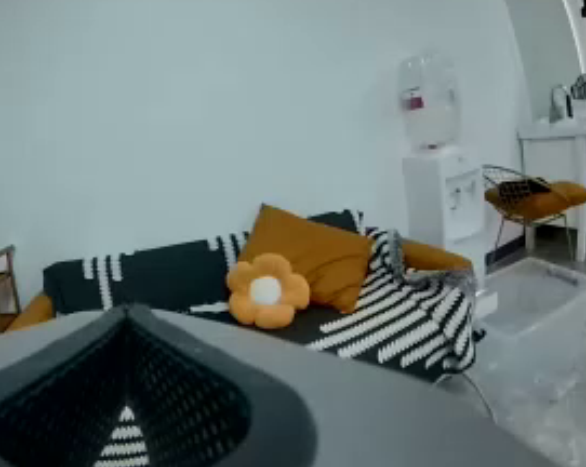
Compare the orange flower pillow at (264, 288) with the spot at pixel (424, 14): which one is closer to the camera?
=> the orange flower pillow at (264, 288)
Which is nearer in depth, the spot at pixel (262, 65) or the spot at pixel (398, 31)?
=> the spot at pixel (262, 65)
Estimate depth: the spot at pixel (238, 100). (Unit: m)
=> 1.42 m
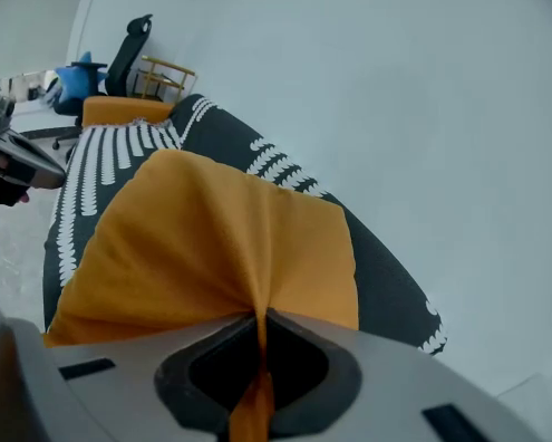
Compare the spot at pixel (304, 84) with the spot at pixel (388, 119): which one is closer to the camera?
=> the spot at pixel (388, 119)
Which is nearer in depth, the spot at pixel (245, 98) or the spot at pixel (316, 170)?
=> the spot at pixel (316, 170)
Estimate depth: the spot at pixel (253, 90). (Unit: m)
=> 0.57 m
